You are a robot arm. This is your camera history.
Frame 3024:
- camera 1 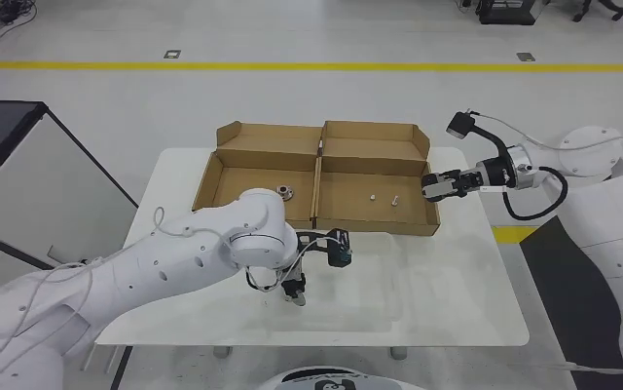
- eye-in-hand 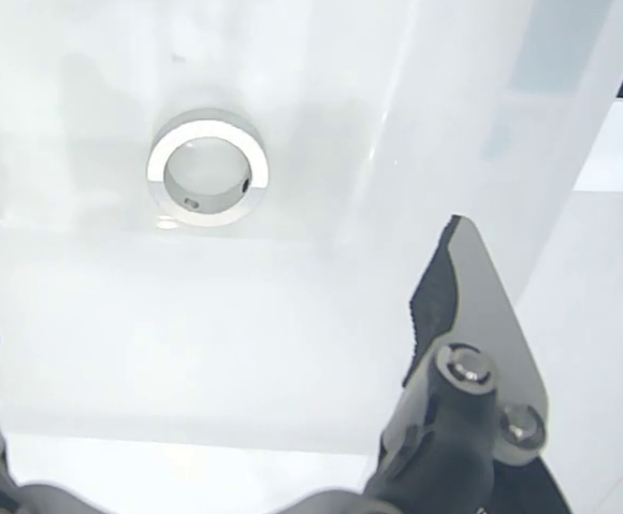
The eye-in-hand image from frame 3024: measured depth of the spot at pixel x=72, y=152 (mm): 197
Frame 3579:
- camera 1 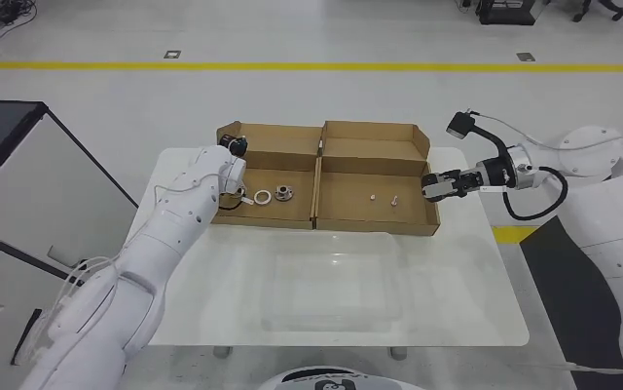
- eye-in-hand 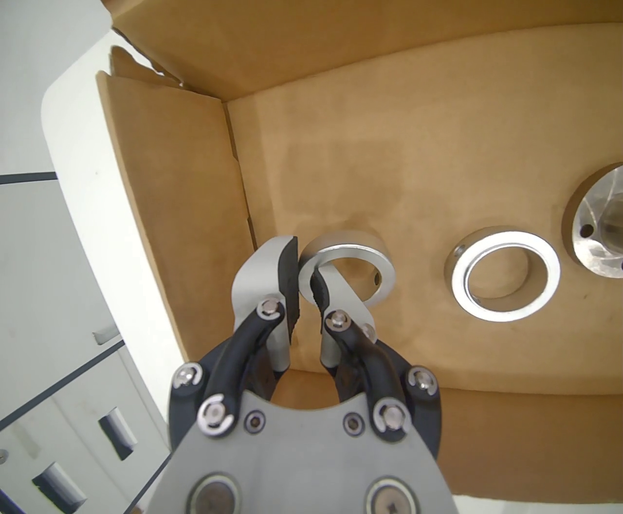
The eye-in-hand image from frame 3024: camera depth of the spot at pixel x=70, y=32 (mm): 169
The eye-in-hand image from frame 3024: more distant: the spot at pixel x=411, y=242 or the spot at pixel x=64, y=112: spot at pixel x=411, y=242
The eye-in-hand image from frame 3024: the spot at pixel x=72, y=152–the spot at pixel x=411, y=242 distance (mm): 155
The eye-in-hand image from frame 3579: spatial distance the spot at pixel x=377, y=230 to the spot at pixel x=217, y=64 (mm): 121
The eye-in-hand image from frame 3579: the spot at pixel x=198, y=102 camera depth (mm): 124
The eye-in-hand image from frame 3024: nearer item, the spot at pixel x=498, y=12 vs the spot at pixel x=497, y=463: spot at pixel x=497, y=463
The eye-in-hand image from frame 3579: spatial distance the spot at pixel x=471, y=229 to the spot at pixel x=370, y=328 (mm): 81
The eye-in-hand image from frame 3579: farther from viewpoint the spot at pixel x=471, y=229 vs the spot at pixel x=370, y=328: spot at pixel x=471, y=229
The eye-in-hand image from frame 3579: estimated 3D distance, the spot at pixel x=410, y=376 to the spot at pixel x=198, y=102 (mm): 162
